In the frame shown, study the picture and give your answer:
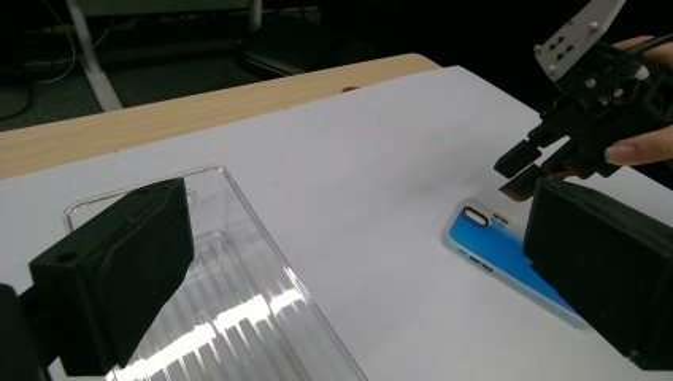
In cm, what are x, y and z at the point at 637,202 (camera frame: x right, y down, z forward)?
(40.0, 1.5, 45.5)

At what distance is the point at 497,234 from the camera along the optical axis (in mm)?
360

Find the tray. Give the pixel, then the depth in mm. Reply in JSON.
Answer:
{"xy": [262, 310], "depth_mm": 256}

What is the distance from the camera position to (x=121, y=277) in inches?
2.54

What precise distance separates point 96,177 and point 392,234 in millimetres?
279

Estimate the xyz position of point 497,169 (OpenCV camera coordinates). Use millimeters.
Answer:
(166, -22, 354)

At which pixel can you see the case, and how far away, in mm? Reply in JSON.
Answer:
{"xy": [508, 257], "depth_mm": 339}

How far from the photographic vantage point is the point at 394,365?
0.247 meters

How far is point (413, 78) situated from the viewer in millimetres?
577

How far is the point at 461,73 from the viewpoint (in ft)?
2.070

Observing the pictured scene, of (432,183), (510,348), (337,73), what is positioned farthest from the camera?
(337,73)

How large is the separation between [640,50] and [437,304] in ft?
0.776

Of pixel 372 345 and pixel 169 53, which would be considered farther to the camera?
pixel 169 53

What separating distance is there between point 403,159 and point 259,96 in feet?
0.733

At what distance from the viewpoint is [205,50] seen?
1.771 meters

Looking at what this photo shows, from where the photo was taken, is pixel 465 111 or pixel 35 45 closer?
pixel 465 111

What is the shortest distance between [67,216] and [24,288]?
85 millimetres

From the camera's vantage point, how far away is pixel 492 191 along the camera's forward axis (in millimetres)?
409

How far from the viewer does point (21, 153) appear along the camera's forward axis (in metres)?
0.334
